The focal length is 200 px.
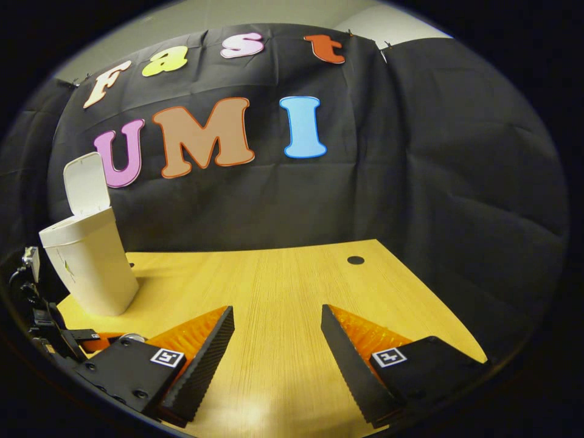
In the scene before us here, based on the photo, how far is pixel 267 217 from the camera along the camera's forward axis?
27.36 inches

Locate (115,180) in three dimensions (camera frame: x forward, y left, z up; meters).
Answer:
(0.551, 0.692, 0.203)

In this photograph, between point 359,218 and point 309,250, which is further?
point 359,218

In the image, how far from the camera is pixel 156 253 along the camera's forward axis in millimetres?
633

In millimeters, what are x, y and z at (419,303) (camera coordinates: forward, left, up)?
(330, -280, -192)

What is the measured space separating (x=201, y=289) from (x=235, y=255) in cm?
20.7

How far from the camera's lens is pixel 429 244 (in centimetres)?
65.4

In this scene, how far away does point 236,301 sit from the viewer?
38.5 cm

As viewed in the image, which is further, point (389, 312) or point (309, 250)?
point (309, 250)

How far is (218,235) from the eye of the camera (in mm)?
687

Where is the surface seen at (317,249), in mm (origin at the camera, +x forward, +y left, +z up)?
(639, -83, -110)

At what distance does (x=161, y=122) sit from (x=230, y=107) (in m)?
0.258

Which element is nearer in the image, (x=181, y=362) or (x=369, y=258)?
(x=181, y=362)

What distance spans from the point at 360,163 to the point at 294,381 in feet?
2.419

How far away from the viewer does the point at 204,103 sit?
21.45 inches

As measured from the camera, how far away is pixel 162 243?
2.170 ft

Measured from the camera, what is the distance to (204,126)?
1.872 feet

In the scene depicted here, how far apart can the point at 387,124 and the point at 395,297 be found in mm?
712

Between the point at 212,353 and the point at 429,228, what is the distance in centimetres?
82.0

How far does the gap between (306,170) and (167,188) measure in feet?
1.619

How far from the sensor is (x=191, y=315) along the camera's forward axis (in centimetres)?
32.7

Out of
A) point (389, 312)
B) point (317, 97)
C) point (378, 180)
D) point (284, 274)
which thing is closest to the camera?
point (389, 312)

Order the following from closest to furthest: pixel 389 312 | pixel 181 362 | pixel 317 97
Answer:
pixel 181 362, pixel 389 312, pixel 317 97
